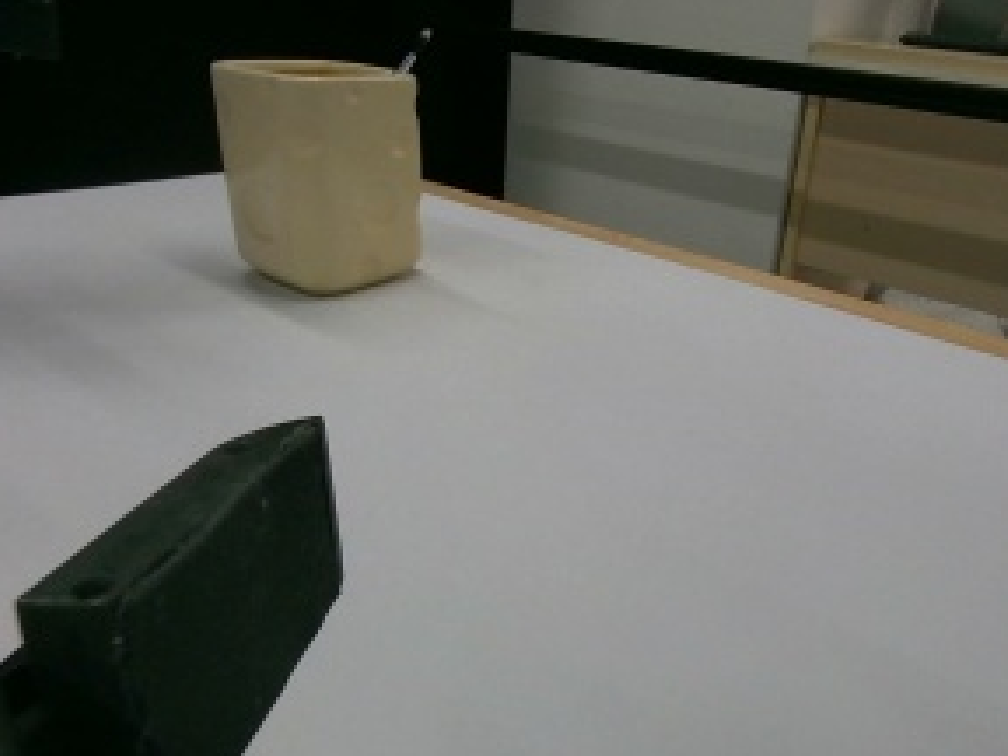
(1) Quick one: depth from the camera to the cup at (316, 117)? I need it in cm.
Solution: Roughly 36.1 cm from the viewpoint.
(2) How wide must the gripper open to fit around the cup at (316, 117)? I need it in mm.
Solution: Something like 98 mm.
